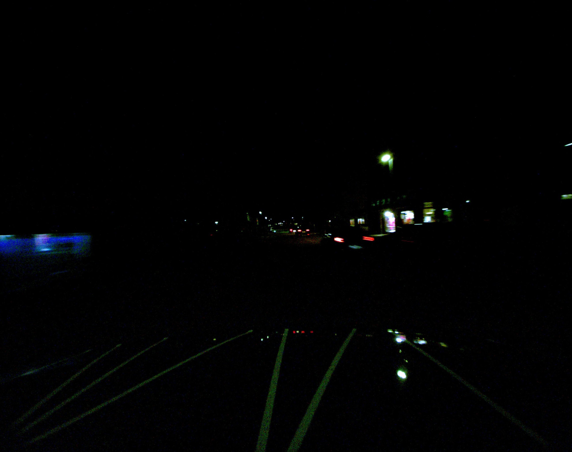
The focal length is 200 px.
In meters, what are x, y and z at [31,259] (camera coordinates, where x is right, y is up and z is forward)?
(-6.51, -0.79, 5.12)

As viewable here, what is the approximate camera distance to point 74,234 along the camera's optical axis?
18.7 feet

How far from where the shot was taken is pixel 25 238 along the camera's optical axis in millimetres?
4571

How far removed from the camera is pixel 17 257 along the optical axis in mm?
4893

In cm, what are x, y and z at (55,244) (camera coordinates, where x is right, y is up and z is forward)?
(-656, -45, 568)

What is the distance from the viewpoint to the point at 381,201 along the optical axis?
24128 mm

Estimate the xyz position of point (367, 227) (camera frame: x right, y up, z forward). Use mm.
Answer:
(12837, 91, 31886)

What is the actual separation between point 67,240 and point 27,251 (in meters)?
0.74

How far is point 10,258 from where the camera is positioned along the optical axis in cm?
474

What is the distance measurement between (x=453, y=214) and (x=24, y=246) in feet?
74.2

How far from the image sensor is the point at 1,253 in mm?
4622

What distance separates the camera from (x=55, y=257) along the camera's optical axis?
5.72 meters

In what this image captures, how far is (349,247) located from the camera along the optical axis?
7.90 m

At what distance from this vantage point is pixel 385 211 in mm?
23259
